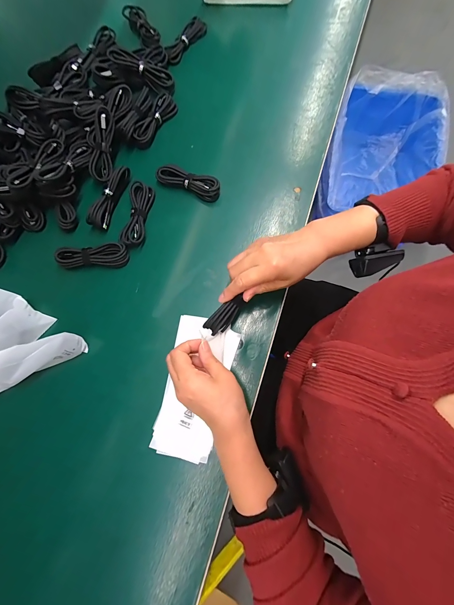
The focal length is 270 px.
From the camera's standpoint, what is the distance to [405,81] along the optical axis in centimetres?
113.8

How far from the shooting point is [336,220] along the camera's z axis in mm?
346

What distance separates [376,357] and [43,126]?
1.971 ft

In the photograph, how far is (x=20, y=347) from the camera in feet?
1.204

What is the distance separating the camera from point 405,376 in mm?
197

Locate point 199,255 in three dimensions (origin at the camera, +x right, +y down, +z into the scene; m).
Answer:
(-0.043, -0.074, 0.416)

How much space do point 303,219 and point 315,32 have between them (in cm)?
42.3

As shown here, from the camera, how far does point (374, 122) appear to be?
4.268 ft

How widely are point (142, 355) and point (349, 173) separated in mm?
1414

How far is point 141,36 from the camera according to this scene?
0.516 metres

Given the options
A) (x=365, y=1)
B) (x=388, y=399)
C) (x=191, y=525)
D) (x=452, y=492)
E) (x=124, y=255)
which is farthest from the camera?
(x=365, y=1)

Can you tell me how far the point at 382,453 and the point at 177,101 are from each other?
59.9cm

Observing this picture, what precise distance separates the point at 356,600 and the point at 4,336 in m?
0.483

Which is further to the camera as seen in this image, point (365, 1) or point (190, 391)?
point (365, 1)

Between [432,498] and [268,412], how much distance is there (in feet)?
1.017

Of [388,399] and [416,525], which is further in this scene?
[388,399]

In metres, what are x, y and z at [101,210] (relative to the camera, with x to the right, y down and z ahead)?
(-0.196, -0.144, 0.414)

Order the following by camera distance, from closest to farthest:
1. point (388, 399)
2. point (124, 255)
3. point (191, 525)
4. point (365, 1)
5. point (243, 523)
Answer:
point (388, 399)
point (243, 523)
point (191, 525)
point (124, 255)
point (365, 1)

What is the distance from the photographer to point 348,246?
0.337 meters

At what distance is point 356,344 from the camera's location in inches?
9.23

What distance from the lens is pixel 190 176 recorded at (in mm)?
430

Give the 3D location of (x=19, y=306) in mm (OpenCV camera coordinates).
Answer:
(-300, 6, 383)

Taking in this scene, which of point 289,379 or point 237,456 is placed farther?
point 289,379
